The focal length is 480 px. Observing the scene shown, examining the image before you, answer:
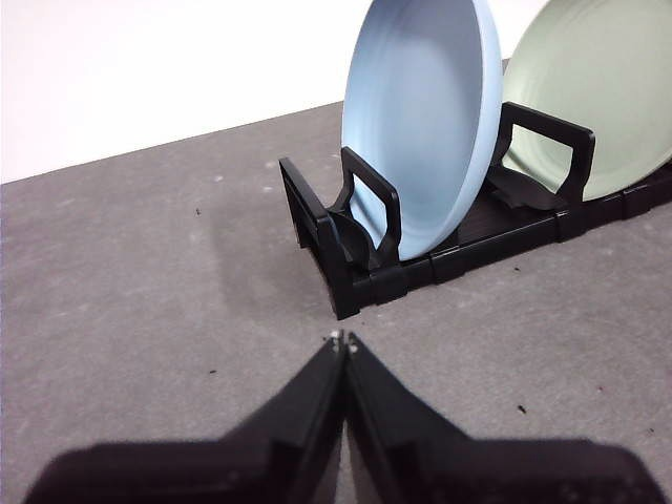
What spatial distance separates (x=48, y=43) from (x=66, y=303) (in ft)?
1.369

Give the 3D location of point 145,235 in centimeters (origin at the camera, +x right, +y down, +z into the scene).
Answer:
(-19.6, -1.7, 47.3)

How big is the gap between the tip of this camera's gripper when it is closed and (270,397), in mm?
164

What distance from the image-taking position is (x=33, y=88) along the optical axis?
63.8 centimetres

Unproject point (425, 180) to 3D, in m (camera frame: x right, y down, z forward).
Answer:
(0.060, -0.053, 0.347)

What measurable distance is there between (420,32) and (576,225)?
0.600 feet

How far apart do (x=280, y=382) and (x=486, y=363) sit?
0.399 feet

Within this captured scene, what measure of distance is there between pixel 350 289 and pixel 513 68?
27.5 centimetres

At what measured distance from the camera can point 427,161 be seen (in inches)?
13.57

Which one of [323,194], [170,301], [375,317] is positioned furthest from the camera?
[323,194]

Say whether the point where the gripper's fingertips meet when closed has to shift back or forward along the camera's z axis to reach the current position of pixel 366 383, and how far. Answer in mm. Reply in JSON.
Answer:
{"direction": "back", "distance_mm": 35}

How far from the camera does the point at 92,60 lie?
64.3 centimetres

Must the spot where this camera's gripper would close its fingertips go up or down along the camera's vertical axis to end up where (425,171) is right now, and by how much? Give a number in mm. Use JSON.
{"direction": "up", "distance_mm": 86}

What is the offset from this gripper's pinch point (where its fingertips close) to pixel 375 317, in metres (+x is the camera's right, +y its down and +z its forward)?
(0.021, 0.017, 0.191)

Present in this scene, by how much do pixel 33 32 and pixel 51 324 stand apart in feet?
1.468

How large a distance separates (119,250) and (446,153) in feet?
1.048

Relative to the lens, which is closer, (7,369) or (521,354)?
(521,354)

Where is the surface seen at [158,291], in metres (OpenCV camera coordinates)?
(-0.151, 0.031, 0.388)

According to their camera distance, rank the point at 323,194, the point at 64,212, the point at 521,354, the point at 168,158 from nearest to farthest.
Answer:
the point at 521,354
the point at 323,194
the point at 64,212
the point at 168,158

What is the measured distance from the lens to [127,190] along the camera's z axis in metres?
0.580

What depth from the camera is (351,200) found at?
1.333 feet

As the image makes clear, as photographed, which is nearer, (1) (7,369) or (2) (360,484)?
(2) (360,484)

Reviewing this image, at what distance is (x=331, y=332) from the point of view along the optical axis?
318 millimetres

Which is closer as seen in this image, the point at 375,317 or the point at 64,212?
the point at 375,317

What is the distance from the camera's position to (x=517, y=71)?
441mm

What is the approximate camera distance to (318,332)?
320 millimetres

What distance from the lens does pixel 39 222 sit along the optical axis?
0.542 m
